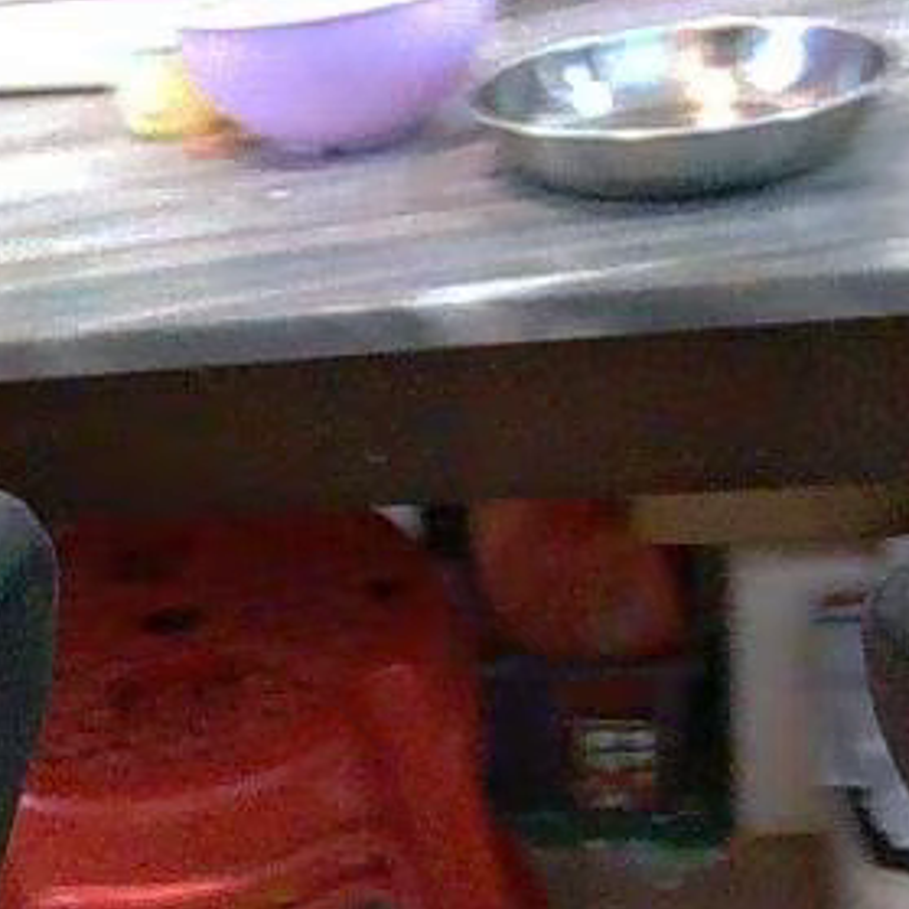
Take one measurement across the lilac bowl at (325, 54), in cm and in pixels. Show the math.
Real size ≈ 12.2 cm
Edges: (191, 74), (488, 32)
Size in the image = √((488 - 191)² + (74 - 32)²) = 300 px
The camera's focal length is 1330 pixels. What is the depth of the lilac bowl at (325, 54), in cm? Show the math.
Depth = focal length × real size / size in the image = 1330 × 12.2 / 300 = 54.1 cm
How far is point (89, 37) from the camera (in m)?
0.726
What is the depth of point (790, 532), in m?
0.967
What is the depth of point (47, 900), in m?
0.637
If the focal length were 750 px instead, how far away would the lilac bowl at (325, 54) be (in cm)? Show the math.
Depth = focal length × real size / size in the image = 750 × 12.2 / 300 = 30.5 cm
